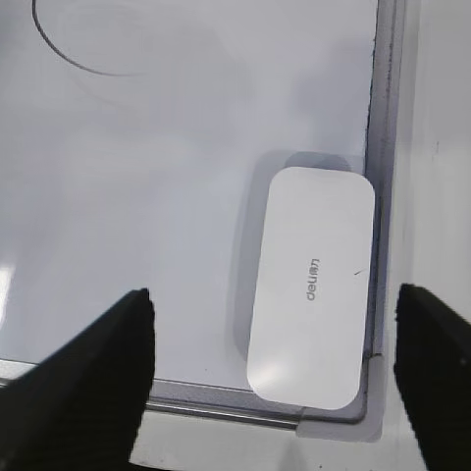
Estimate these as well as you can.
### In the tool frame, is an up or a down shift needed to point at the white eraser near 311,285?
It's down in the gripper's frame.

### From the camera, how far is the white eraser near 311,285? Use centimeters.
The white eraser near 311,285 sits about 26cm away.

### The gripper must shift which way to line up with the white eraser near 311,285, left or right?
Right, judging by the image.

